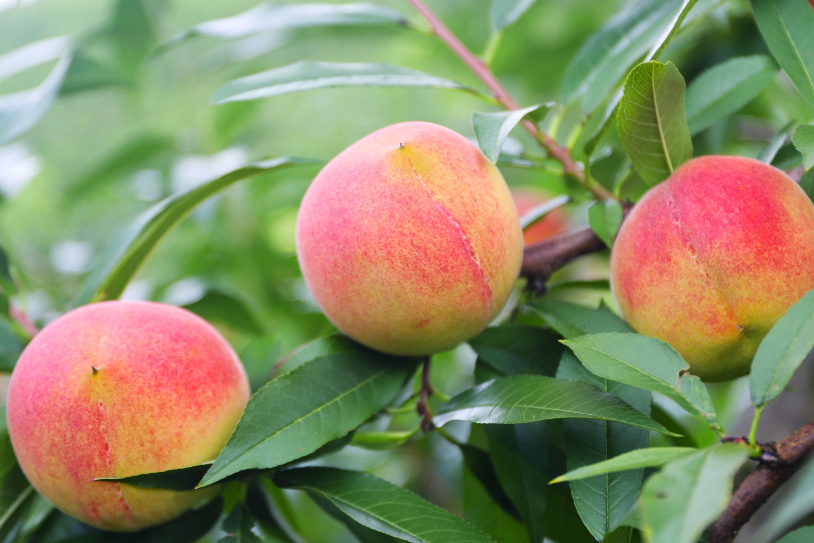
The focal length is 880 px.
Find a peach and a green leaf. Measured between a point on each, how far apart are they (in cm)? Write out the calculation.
Peach: pixel (123, 409), depth ~ 25.7 cm
Green leaf: pixel (327, 77), depth ~ 30.6 cm
Offset in the image plane ~ 12.1 cm
Depth offset = 30.6 - 25.7 = 4.9 cm
Distance = sqrt(offset in the image plane**2 + depth offset**2) = sqrt(12.1**2 + 4.9**2) = 13.1 cm
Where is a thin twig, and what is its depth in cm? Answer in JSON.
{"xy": [425, 397], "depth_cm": 29.9}
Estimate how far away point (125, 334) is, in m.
0.270
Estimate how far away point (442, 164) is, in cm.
26.7
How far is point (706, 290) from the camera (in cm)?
24.6
